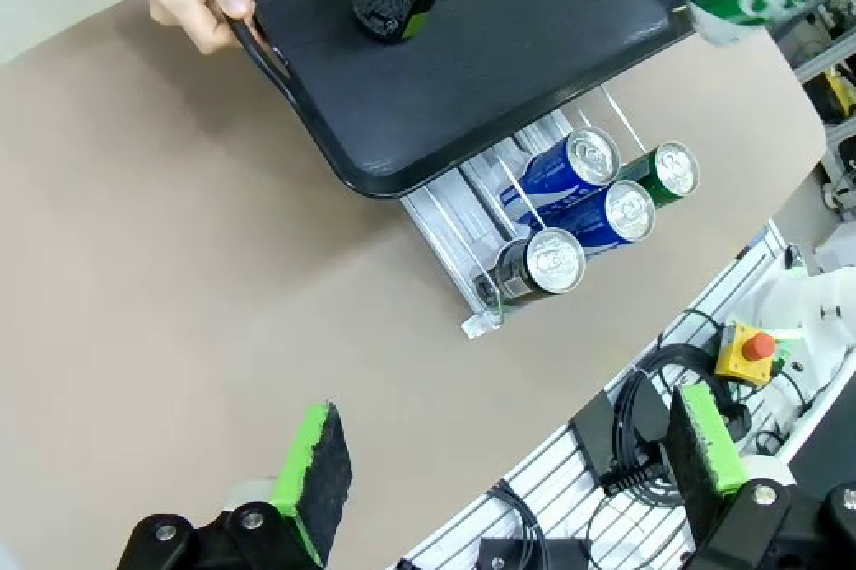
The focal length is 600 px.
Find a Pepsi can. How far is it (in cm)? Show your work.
Location: (614, 216)
Opposite edges: (591, 194), (618, 246)
Span in the image = sqrt((618 - 591)^2 + (246 - 194)^2) = 59 px
Actual span ≈ 4.8 cm
Depth = focal length * actual span / span in the image = 600 * 4.8 / 59 = 48.8 cm
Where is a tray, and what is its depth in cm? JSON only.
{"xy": [552, 5], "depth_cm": 49.9}
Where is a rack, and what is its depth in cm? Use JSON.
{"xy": [456, 211], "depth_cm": 57.2}
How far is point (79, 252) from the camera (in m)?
0.445
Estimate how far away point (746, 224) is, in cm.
72.5
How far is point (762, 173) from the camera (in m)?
0.761
